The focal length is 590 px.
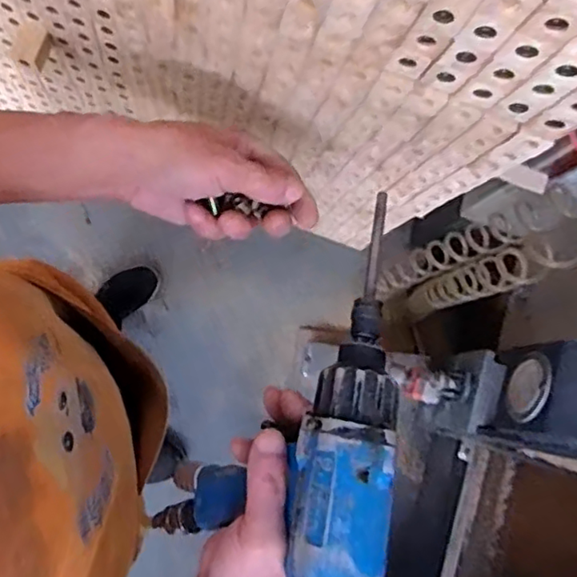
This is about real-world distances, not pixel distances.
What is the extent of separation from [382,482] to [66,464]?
189 mm

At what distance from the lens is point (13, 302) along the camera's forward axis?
0.397m

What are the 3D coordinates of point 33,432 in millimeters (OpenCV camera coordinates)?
(-145, 82, 324)

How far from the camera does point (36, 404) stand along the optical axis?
335 mm

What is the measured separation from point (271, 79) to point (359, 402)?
0.830 ft

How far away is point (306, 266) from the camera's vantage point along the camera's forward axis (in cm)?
138.9

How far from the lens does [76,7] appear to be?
1.431 ft

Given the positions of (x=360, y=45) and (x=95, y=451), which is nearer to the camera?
(x=360, y=45)

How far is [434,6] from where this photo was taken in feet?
1.065

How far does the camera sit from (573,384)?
687 mm

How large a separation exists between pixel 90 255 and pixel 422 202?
103.1 centimetres

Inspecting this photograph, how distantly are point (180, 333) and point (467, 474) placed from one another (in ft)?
2.216

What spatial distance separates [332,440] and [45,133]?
0.839 feet

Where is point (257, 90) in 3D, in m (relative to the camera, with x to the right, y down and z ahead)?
(-0.026, -0.160, 0.472)

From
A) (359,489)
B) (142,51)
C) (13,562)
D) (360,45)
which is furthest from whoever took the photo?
(142,51)

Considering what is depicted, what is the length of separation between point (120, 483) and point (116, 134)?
25.9 centimetres

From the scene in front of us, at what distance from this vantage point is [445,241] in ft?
3.776

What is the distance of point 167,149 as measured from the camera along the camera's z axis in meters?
0.372

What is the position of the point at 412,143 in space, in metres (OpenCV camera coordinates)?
(0.095, -0.114, 0.476)

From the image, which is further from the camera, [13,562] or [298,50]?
[298,50]

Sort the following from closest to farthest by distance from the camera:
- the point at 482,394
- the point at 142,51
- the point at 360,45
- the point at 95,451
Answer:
the point at 360,45 < the point at 95,451 < the point at 142,51 < the point at 482,394

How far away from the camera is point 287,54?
1.348 ft

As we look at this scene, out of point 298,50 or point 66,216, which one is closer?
point 298,50
